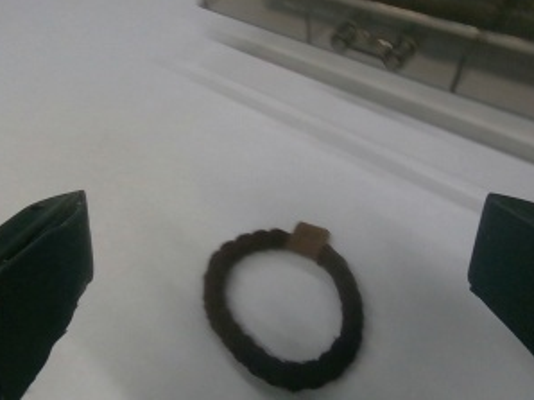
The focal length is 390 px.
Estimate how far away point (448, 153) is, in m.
0.184
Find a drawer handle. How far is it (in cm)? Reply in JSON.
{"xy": [352, 36], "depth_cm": 17.0}
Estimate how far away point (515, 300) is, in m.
0.079
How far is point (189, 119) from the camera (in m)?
0.223
